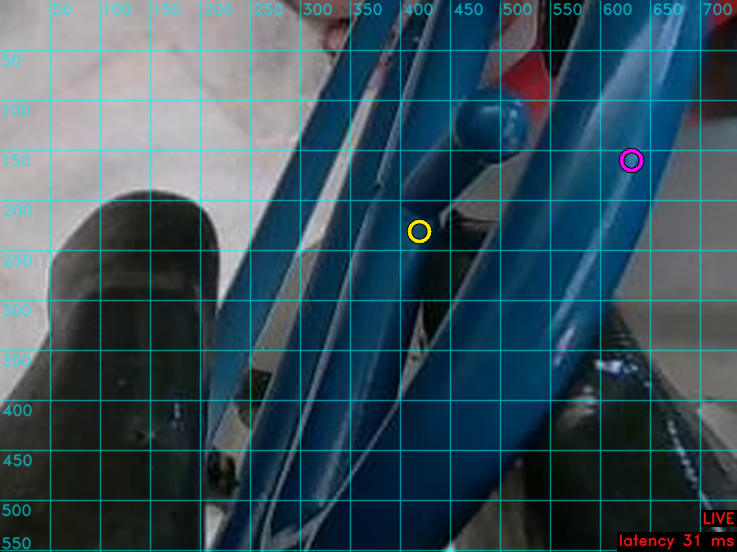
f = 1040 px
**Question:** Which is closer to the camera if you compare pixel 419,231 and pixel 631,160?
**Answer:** Pixel 631,160

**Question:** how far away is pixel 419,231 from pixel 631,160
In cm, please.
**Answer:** 3.4 cm

